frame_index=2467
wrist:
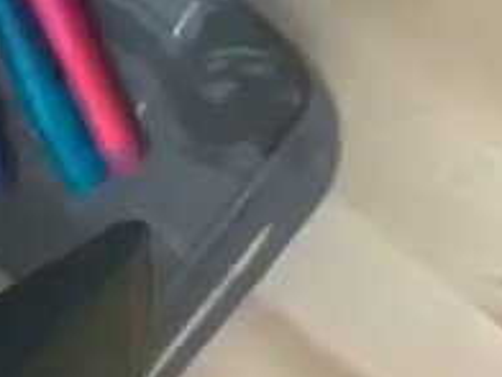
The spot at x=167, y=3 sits 25 cm from the camera.
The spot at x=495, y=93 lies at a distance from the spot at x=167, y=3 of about 10 cm.
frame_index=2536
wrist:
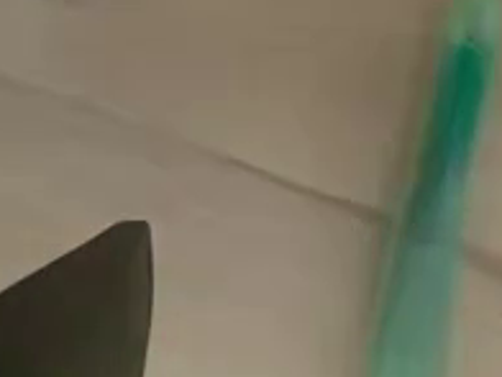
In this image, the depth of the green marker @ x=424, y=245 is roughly 14 cm.
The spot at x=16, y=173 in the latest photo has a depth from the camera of 15 cm.
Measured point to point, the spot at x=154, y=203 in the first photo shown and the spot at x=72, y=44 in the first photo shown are 6 cm apart.
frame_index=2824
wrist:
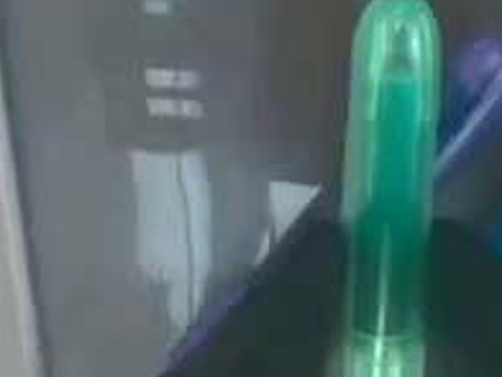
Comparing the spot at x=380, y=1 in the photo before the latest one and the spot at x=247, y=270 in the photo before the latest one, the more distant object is the spot at x=247, y=270 in the photo before the latest one.
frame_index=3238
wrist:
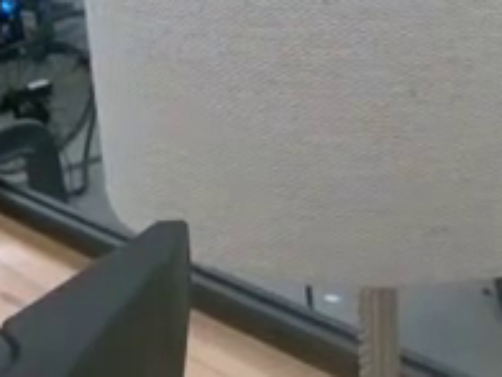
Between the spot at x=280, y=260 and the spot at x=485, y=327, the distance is 176 cm.
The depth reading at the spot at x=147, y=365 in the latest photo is 9 cm.
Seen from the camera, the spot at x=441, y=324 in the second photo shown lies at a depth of 15 cm.
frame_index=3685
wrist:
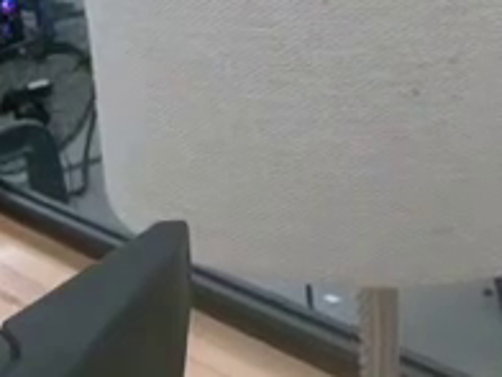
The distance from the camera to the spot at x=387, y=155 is 19 cm.
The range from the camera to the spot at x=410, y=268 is 19 cm.
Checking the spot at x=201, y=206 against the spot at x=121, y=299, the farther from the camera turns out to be the spot at x=201, y=206.
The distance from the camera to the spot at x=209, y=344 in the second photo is 16 cm.
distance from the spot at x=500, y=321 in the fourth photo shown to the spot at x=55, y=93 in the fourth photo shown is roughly 173 cm
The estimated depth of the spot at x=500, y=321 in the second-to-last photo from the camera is 187 cm.
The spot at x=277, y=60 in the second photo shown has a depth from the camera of 14 cm.
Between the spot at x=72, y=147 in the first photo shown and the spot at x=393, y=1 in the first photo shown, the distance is 10 cm.
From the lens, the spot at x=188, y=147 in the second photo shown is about 14 cm away.
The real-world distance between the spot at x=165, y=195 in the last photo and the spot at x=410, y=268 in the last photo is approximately 6 cm.
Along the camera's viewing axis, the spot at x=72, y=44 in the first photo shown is 24 cm out.
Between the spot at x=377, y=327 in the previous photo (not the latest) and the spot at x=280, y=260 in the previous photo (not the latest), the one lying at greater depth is the spot at x=377, y=327 in the previous photo (not the latest).
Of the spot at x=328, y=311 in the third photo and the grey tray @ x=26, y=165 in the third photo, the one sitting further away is the grey tray @ x=26, y=165 in the third photo.
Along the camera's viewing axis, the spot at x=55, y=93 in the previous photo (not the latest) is 291 cm out.
